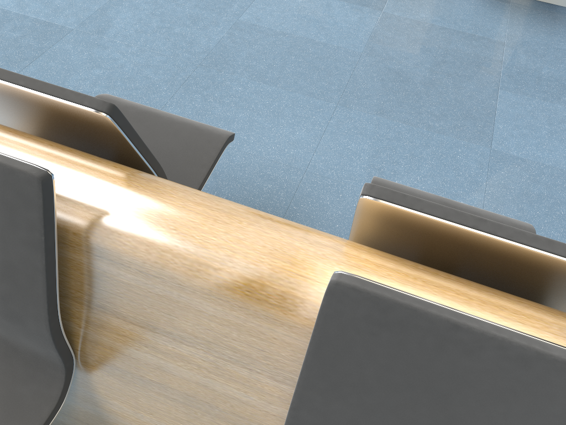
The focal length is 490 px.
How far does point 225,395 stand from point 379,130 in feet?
5.25

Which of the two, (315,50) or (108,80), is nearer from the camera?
(108,80)

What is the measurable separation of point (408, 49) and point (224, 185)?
1433 millimetres

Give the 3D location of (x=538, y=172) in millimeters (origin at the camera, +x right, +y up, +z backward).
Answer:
(1130, 178, -2172)

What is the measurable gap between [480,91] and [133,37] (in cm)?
184

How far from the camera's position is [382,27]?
286 cm

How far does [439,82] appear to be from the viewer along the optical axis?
101 inches

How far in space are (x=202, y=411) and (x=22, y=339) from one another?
40 cm

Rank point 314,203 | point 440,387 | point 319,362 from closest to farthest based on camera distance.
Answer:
point 440,387, point 319,362, point 314,203

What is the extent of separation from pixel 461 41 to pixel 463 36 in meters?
0.07

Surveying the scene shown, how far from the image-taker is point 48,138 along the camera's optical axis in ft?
3.87

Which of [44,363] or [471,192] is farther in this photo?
[471,192]

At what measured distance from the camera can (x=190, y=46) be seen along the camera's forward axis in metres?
2.60

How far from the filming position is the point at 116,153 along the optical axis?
3.58 feet

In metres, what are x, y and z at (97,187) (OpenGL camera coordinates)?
(-0.34, 0.05, -0.90)

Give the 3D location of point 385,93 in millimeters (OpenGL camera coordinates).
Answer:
(514, 594, -2457)

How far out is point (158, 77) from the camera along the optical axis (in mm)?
2405

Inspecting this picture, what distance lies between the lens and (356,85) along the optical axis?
2.48 meters

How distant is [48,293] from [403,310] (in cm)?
62

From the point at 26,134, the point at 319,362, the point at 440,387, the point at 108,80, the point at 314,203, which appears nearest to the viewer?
the point at 440,387

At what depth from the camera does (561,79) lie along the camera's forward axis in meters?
2.65

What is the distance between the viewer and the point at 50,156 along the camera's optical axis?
946 millimetres

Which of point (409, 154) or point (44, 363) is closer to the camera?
point (44, 363)
